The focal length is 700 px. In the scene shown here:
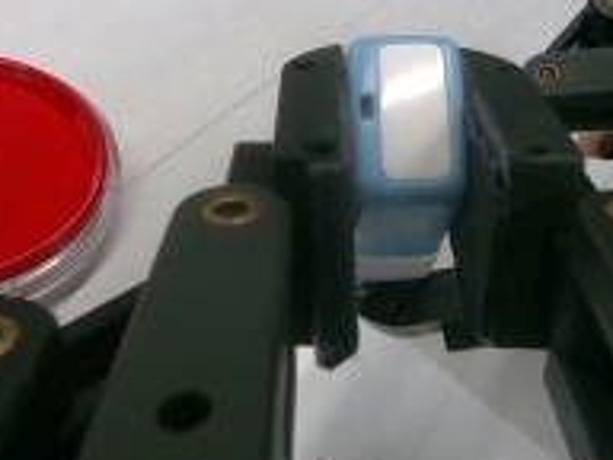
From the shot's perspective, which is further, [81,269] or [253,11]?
[253,11]

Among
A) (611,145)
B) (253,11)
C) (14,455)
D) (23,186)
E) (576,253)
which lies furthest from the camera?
(253,11)

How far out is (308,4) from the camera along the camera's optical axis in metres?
0.276

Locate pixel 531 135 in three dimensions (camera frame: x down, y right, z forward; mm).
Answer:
(-12, 28, 84)

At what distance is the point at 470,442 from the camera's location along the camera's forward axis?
0.187 metres

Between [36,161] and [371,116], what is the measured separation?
0.397 ft

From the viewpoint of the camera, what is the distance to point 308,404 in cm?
18.3

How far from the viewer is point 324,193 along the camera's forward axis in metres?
0.083

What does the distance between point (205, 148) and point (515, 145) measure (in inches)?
5.98

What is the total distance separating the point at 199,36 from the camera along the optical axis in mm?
250

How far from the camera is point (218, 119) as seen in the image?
23.0 cm

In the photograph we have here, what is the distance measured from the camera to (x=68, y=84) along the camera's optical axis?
0.203 m

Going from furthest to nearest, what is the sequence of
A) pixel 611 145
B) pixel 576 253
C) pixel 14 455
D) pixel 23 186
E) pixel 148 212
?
pixel 148 212 → pixel 23 186 → pixel 611 145 → pixel 576 253 → pixel 14 455

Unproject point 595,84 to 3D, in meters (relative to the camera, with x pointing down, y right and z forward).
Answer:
(-0.028, 0.056, 0.129)

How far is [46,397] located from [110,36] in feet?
0.653

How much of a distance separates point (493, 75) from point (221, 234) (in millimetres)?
51

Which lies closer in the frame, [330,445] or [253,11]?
[330,445]

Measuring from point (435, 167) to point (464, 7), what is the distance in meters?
0.231

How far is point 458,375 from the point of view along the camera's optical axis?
0.647 ft

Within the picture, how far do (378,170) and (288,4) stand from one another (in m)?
0.195

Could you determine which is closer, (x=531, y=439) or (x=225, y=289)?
(x=225, y=289)

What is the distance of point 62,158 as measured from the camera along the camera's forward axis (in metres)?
0.191

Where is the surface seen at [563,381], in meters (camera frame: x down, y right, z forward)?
(0.018, 0.031, 0.083)
